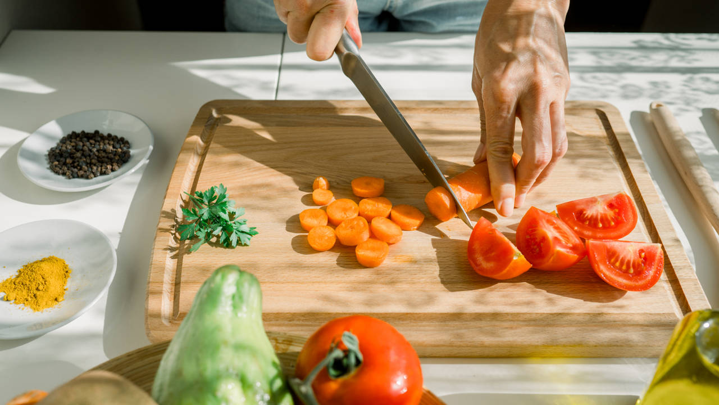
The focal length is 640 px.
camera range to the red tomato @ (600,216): 48.2 centimeters.
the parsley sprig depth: 48.6 centimeters.
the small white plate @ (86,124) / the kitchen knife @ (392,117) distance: 27.7 centimeters.
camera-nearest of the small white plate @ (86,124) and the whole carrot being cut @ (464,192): The whole carrot being cut.
